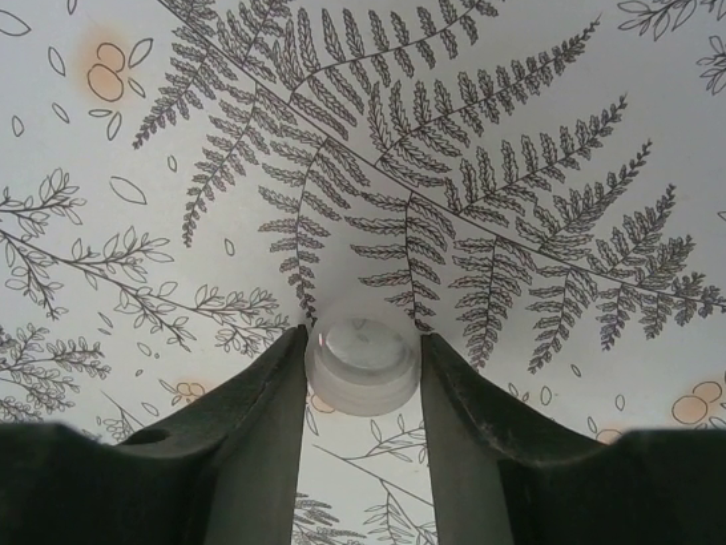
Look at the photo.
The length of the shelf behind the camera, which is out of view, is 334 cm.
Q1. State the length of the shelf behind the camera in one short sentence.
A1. The shelf behind the camera is 334 cm long.

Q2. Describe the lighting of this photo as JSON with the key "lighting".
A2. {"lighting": "dim and fairly even"}

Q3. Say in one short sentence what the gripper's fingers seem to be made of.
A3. The fingers look like they are made of dark plastic or rubber.

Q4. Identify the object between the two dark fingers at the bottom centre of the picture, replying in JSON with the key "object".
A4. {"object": "small round translucent white cap-like item"}

Q5. Which is closest to the camera between the surface at <658, 134> and the surface at <467, 277>?
A5. the surface at <658, 134>

Q6. Is the surface at <164, 194> nearer the camera than the surface at <580, 29>, or is it the reverse?
A6. the surface at <580, 29>

